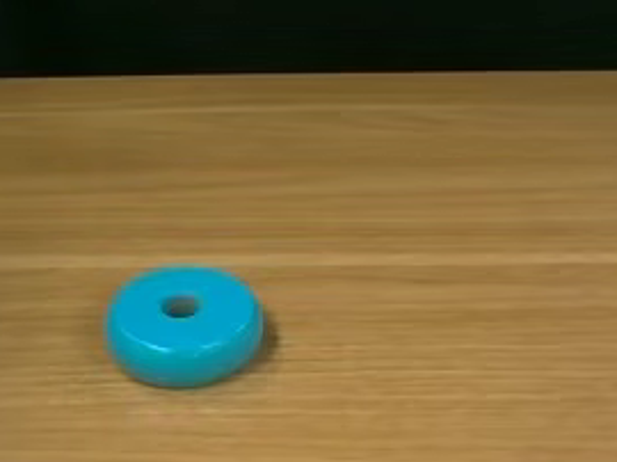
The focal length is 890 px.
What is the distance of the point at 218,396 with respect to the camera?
338mm

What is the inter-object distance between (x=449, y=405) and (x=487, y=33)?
0.435 metres

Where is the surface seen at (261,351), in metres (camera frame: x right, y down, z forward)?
(-0.020, 0.049, 0.363)

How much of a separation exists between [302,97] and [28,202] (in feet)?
0.671

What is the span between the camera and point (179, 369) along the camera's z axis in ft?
1.091

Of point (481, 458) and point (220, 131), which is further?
point (220, 131)

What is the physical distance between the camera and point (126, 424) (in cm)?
32.2

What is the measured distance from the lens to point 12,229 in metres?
0.434

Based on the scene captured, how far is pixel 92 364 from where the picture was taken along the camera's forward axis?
349 millimetres

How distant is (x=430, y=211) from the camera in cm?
46.6

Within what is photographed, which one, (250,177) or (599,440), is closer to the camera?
(599,440)

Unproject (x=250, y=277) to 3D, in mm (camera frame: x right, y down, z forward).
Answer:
(-27, 22, 407)

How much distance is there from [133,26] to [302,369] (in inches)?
16.63

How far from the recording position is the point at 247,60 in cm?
71.0

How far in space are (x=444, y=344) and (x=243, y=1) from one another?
399 mm

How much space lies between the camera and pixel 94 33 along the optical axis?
2.274 ft

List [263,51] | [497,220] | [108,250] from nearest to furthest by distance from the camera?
[108,250], [497,220], [263,51]

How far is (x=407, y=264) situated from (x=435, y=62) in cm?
33.5

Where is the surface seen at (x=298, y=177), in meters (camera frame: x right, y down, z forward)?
(-0.007, -0.029, 0.491)

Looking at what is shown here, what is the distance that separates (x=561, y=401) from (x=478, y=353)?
37 millimetres

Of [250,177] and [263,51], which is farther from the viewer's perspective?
[263,51]

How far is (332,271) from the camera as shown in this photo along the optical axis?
41.6 centimetres

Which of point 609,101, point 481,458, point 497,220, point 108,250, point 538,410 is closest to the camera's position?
point 481,458
